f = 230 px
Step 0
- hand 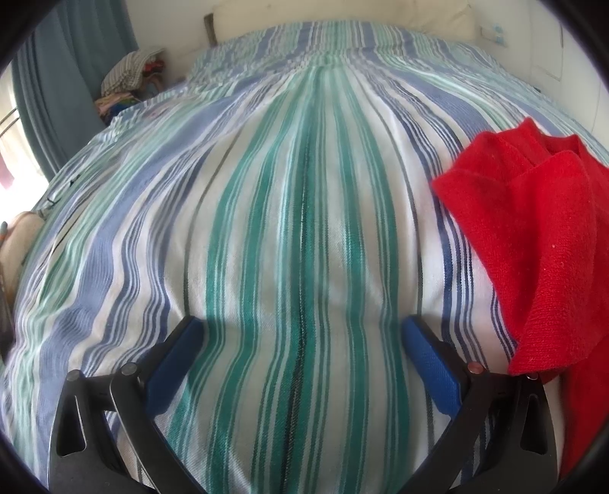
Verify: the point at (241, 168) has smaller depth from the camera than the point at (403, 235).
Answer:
Nope
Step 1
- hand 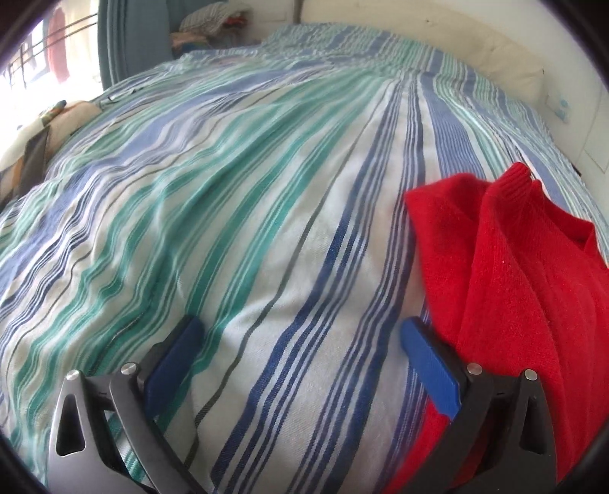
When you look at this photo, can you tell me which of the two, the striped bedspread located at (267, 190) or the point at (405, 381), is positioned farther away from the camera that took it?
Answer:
The striped bedspread located at (267, 190)
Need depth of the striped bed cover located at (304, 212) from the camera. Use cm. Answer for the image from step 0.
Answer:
10.6 cm
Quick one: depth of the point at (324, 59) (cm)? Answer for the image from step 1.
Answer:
52.6 cm
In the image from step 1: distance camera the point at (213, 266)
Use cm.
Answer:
9.1 cm
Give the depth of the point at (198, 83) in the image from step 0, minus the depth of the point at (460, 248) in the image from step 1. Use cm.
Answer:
57.2 cm
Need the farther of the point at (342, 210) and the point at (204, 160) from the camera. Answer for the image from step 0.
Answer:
The point at (204, 160)
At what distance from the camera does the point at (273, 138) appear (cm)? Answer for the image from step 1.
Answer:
15.6 cm
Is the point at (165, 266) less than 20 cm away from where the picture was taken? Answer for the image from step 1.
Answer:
Yep
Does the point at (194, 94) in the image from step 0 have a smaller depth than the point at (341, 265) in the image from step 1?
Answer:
Nope
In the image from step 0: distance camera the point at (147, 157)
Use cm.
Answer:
21.5 cm
